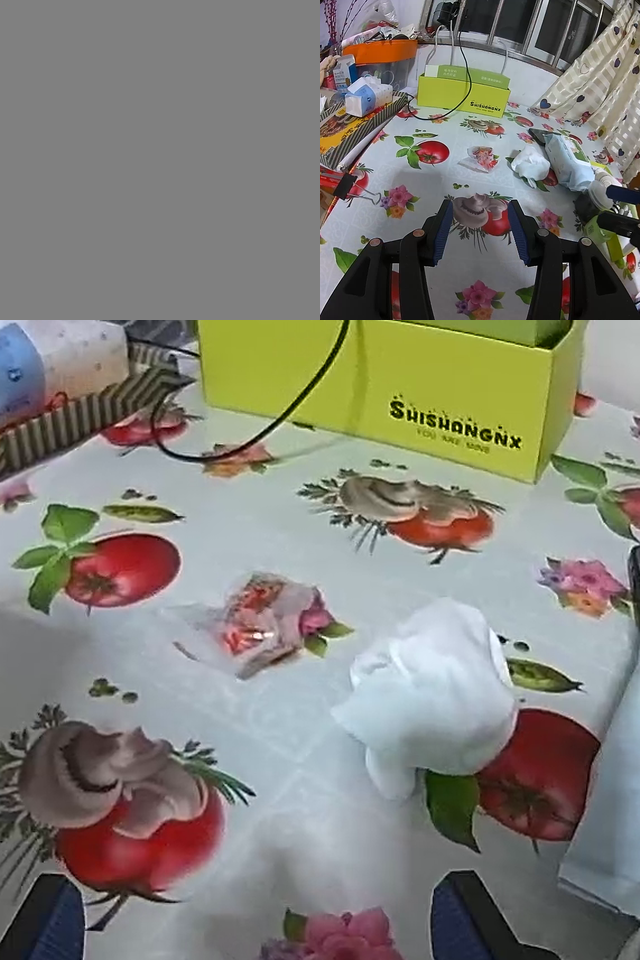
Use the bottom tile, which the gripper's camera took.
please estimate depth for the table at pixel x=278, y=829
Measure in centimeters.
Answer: about 25.4 centimeters
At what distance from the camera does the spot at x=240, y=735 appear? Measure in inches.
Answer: about 11.3 inches
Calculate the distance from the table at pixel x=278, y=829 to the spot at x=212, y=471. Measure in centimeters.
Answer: about 27.8 centimeters
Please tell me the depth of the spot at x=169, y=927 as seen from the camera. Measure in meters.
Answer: about 0.223 meters
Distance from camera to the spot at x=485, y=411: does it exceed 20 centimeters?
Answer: yes
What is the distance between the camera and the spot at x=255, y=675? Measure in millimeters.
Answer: about 313 millimeters
